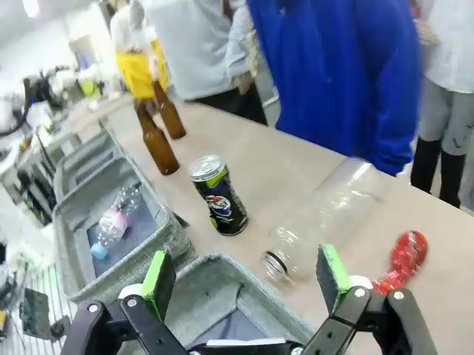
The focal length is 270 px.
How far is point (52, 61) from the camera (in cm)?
362.9
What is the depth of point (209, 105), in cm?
102.9
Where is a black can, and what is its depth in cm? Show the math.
Position in the image: (218, 194)
Edge pixels: (201, 157), (238, 233)
Apparent size = sqrt((238 - 201)^2 + (233 - 157)^2) = 85 px
Real size ≈ 14.0 cm
Depth = focal length * real size / apparent size = 270 * 14.0 / 85 = 44.5 cm
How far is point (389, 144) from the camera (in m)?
0.532
